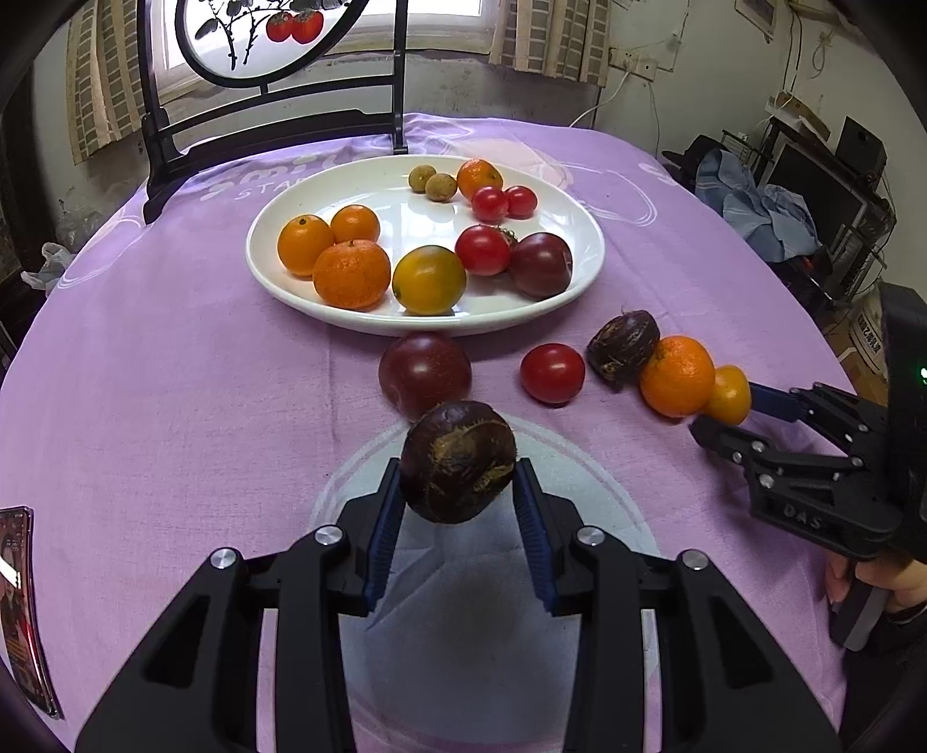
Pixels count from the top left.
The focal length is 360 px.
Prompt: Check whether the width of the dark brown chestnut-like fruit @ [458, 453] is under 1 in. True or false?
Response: false

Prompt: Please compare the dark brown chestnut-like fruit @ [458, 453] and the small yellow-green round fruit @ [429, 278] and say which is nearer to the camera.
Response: the dark brown chestnut-like fruit

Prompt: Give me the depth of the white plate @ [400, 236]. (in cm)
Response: 25 cm

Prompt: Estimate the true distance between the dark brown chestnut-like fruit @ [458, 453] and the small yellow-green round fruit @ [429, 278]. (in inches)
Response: 4 in

